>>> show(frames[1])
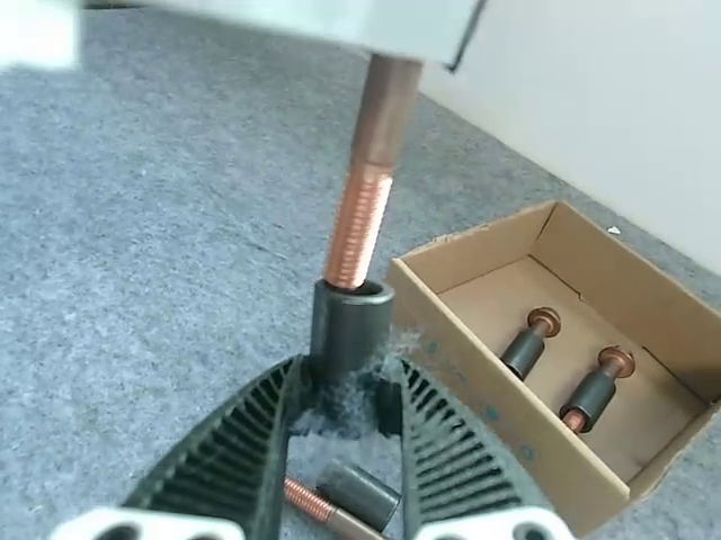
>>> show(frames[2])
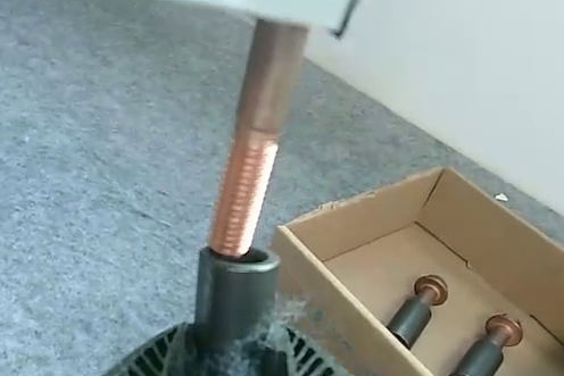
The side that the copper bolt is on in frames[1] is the right.
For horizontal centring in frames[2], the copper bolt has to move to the left.
